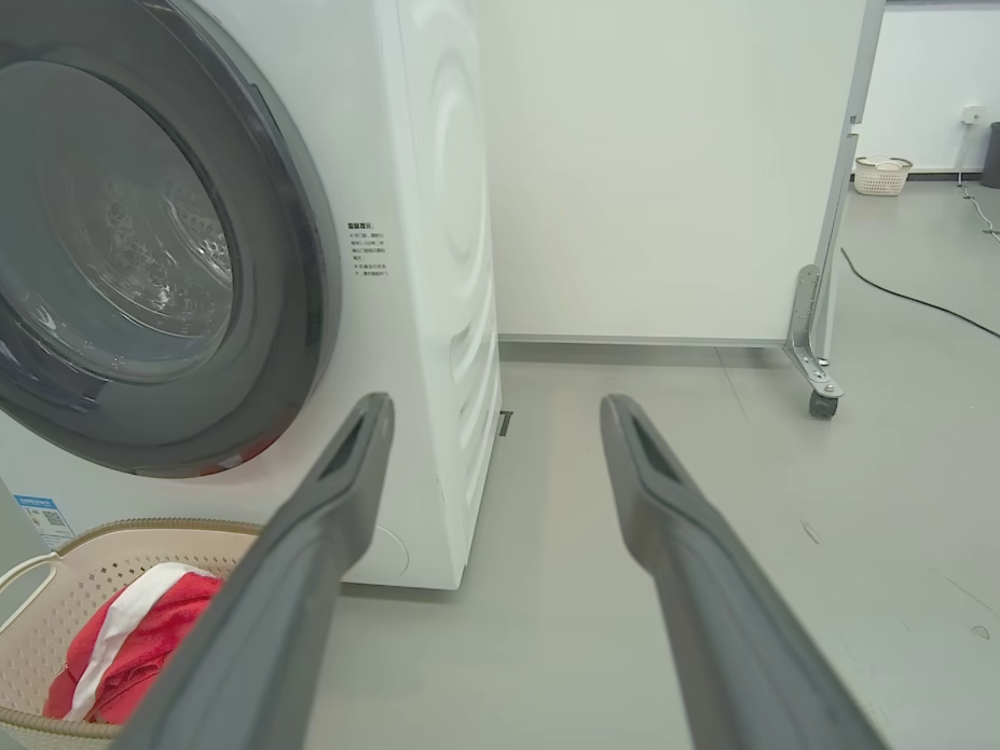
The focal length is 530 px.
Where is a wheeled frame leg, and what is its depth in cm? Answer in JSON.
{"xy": [827, 392], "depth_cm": 83.6}
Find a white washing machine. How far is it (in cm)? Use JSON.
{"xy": [166, 154], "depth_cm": 41.4}
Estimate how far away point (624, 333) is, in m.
1.023
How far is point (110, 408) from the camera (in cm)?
53.0
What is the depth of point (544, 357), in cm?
118.3
